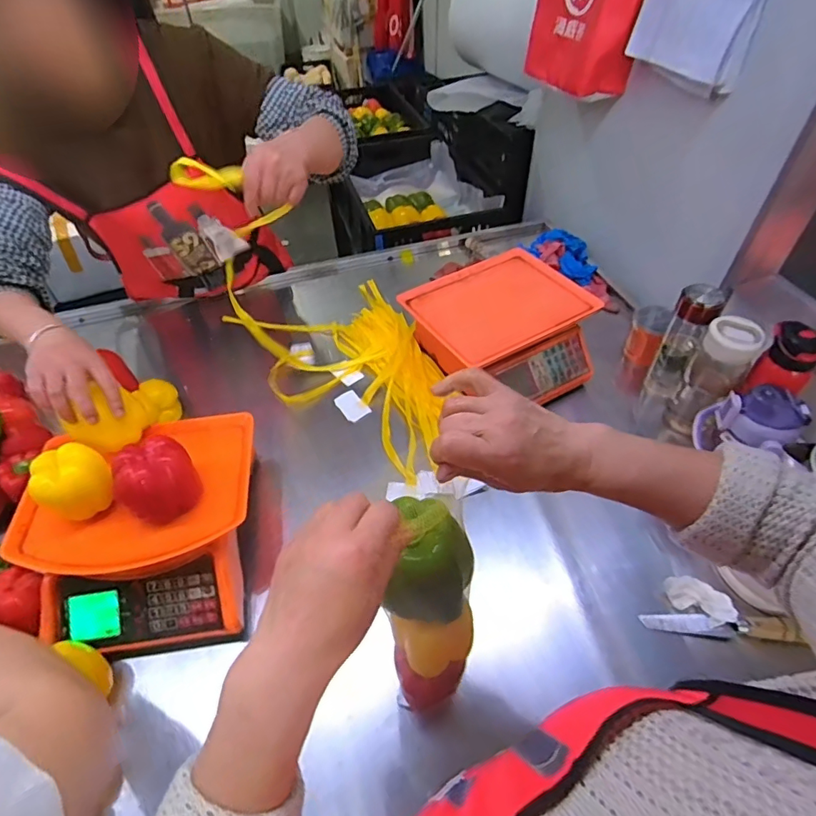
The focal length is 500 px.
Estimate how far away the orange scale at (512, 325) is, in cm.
92.7
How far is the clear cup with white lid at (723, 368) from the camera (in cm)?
77.8
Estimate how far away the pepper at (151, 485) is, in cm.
61.0
